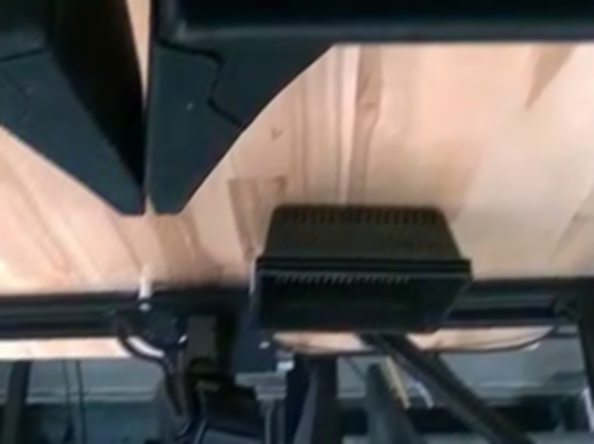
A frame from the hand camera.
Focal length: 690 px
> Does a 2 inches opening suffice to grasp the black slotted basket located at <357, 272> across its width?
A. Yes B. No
B
